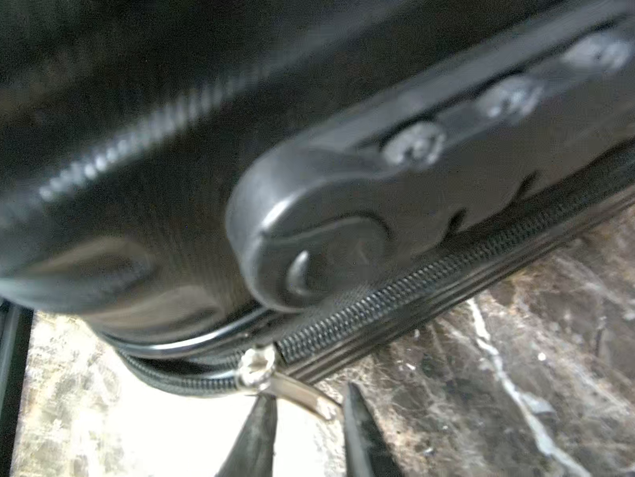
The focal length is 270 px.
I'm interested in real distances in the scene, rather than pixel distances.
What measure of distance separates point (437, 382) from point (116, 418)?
0.749ft

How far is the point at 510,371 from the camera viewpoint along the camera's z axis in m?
0.159

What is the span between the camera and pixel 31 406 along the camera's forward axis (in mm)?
210

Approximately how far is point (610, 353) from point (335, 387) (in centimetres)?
15.5

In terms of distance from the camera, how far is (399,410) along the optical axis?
6.28 inches

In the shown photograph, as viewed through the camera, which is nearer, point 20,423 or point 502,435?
point 502,435

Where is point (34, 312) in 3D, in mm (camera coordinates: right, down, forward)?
(-298, 72, 265)

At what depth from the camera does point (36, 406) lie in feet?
0.687

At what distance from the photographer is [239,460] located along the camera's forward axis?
0.061m

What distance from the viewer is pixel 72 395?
20.7 centimetres

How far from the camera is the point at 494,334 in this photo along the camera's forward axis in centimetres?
17.1

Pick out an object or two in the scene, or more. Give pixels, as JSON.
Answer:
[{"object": "unjoined zipper", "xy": [175, 386]}, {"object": "suitcase", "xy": [133, 206]}]

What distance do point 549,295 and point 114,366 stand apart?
0.325m

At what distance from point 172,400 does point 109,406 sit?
56 millimetres

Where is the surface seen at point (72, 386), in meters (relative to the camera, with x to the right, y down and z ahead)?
(-0.207, 0.116, 0.212)

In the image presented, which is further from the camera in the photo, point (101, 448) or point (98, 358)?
point (98, 358)

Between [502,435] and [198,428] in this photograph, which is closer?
[502,435]

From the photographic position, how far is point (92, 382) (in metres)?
0.209
